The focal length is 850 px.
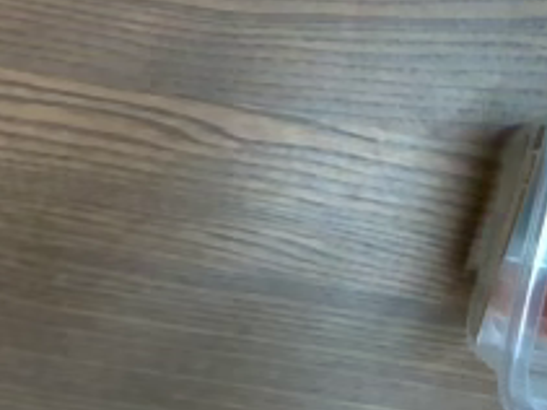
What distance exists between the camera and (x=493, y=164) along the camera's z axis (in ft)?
1.241

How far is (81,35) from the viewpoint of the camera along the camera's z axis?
1.219ft

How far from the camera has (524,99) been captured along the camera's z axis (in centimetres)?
37.9

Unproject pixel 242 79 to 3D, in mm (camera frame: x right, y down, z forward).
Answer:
(-13, -54, 374)

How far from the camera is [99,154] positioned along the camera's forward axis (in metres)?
0.371

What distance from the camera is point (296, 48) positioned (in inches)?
14.77

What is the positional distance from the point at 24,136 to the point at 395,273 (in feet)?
0.564

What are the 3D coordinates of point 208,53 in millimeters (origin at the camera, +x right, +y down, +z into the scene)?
(-27, -65, 373)

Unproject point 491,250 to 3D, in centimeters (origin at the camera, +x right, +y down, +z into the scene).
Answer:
(9.9, 2.1, 37.7)

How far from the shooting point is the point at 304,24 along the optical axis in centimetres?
37.5

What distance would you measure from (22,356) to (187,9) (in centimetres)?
16.7

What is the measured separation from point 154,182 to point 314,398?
0.119 m

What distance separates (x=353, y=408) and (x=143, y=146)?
0.149 m

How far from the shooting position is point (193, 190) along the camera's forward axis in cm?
37.3

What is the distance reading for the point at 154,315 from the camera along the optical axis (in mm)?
371

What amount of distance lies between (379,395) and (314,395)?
0.097 feet

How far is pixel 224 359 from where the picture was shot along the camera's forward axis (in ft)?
1.222

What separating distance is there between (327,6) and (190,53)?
0.208 ft
